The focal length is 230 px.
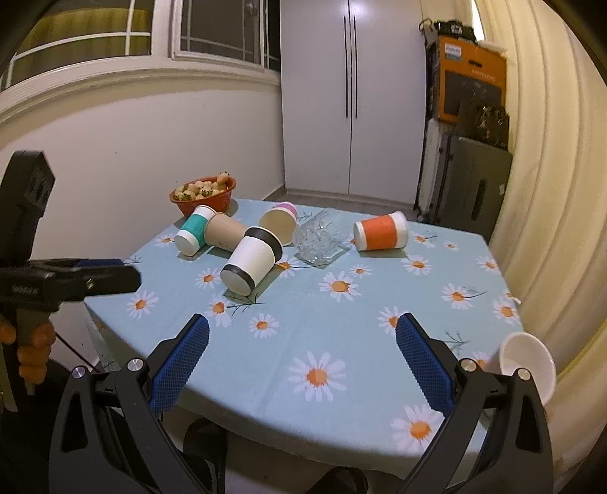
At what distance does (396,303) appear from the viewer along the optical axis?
1.053 ft

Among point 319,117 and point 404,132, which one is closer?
point 404,132

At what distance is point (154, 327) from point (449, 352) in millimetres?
358

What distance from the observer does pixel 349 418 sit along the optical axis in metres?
0.190

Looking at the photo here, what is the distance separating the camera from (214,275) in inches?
15.21

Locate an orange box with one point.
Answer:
[470, 84]

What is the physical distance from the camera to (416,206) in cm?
155.3

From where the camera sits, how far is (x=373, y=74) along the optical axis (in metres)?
1.137

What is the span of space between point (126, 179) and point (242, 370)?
74.8 cm

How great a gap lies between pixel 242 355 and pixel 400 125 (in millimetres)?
1587

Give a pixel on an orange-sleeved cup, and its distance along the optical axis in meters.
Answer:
[381, 231], 0.398 meters

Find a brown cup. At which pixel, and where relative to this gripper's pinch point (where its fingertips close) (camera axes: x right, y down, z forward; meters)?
(224, 232), offset (-0.142, -0.074, 0.283)

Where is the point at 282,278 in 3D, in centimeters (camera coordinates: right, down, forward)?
(-3.0, 4.2, 37.8)

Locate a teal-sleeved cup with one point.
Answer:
(194, 230)

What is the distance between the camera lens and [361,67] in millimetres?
1132

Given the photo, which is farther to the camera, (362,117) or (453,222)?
(362,117)

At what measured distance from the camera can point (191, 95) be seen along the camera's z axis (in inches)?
29.55

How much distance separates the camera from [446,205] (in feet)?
3.369

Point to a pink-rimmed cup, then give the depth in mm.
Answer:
(280, 222), 436 mm

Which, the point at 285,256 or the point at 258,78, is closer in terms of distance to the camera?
the point at 285,256

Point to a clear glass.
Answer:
(317, 239)

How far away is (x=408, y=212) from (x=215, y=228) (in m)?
1.493

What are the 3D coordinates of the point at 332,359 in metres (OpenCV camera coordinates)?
(0.038, 0.126, 0.254)
